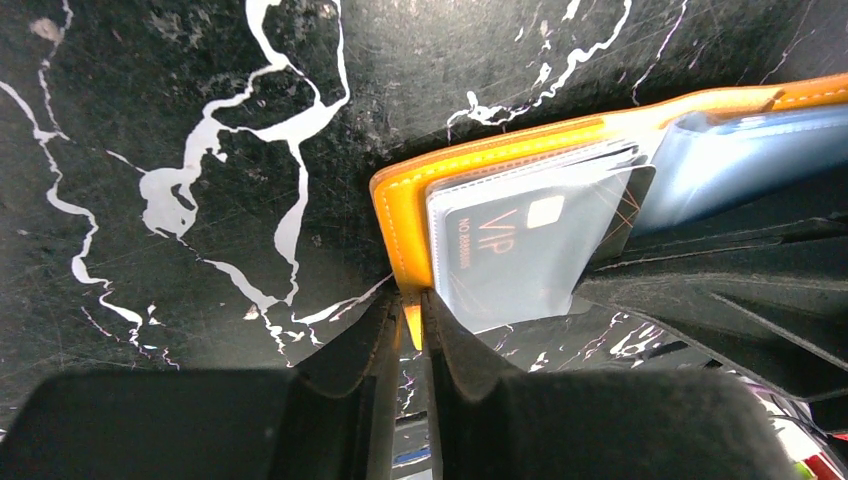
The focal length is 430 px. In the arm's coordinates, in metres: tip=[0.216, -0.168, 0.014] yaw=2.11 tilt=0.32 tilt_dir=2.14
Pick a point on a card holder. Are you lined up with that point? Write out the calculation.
Card holder: pixel (401, 180)
Where the gripper would land: (409, 295)
Offset right in the picture ≈ -0.003 m
Offset up in the picture ≈ 0.057 m
Picture right, in the arm's axes = (cos(yaw), sin(yaw)) = (cos(2.11), sin(2.11)) = (-0.513, 0.858)
Picture up, in the arm's axes = (-sin(yaw), cos(yaw)) = (-0.858, -0.513)
Move = offset right × picture right + offset up × picture up = -0.003 × (-0.513, 0.858) + 0.057 × (-0.858, -0.513) = (-0.047, -0.032) m
Goal = tip + move = (0.216, -0.168) + (-0.047, -0.032) = (0.169, -0.200) m
Length of the move = √((-0.047)² + (-0.032)²) = 0.057 m
Lined up (within 0.02 m)? 0.057 ≥ 0.02, so no
